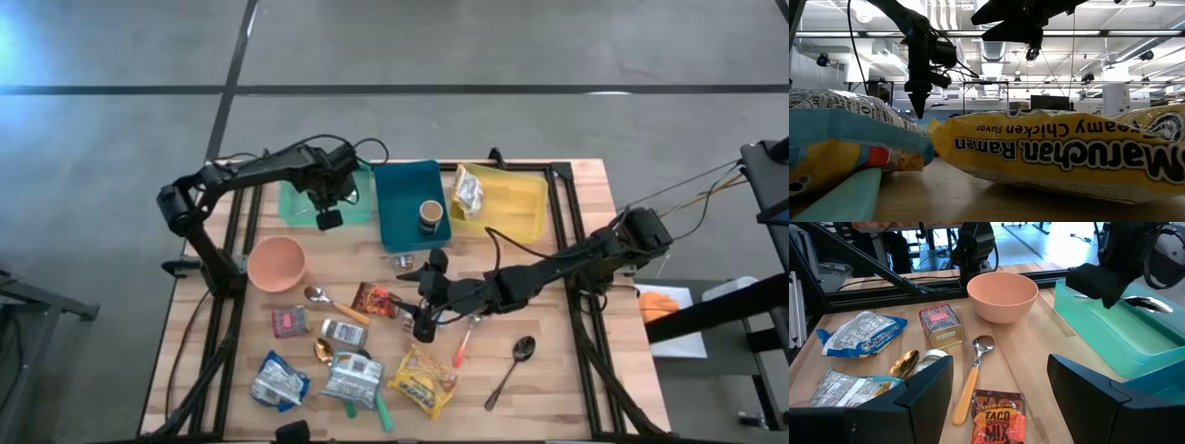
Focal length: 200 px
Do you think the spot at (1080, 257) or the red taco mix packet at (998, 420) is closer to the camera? The red taco mix packet at (998, 420).
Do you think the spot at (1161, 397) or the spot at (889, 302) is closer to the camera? The spot at (1161, 397).
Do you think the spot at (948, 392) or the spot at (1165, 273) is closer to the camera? The spot at (948, 392).
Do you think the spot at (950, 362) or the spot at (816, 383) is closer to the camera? The spot at (950, 362).
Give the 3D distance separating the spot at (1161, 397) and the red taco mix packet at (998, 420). 264 mm.
